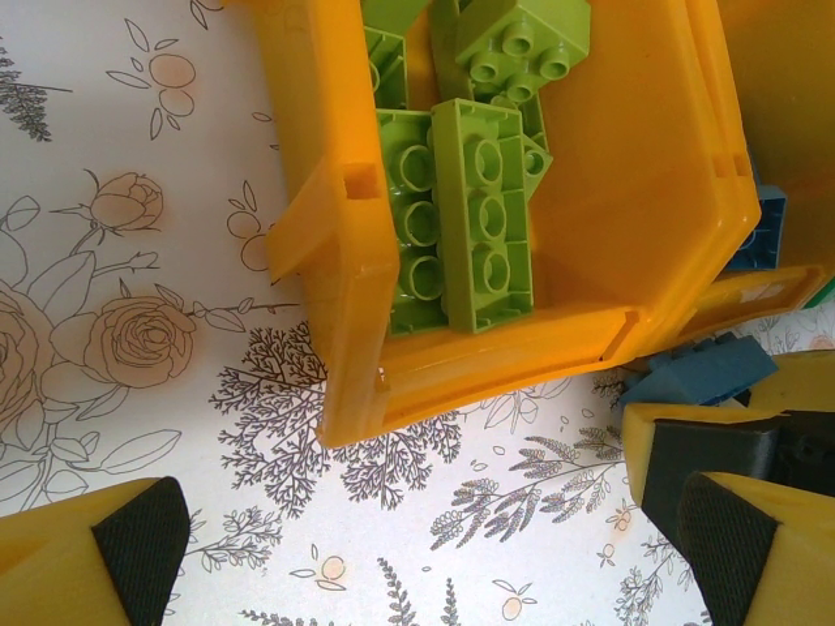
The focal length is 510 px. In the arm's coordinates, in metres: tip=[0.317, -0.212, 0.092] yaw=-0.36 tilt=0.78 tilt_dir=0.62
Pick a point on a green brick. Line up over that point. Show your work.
Green brick: at (476, 137)
Going straight down, the gripper lands at: (314, 460)
Gap right in the image ≈ 0.033 m
Gap up in the image ≈ 0.094 m
Image right, in the arm's axes = (cos(yaw), sin(yaw)) = (cos(-0.36), sin(-0.36)) = (0.936, -0.352)
Image up, in the arm's axes = (-sin(yaw), cos(yaw)) = (0.352, 0.936)
Move = gap right × image right + gap up × image up = 0.033 × (0.936, -0.352) + 0.094 × (0.352, 0.936) = (0.064, 0.076) m
Target = tip + move = (0.317, -0.212) + (0.064, 0.076) = (0.381, -0.136) m
Length of the move = √(0.064² + 0.076²) = 0.099 m
Already lined up (within 0.02 m)? 0.099 ≥ 0.02, so no
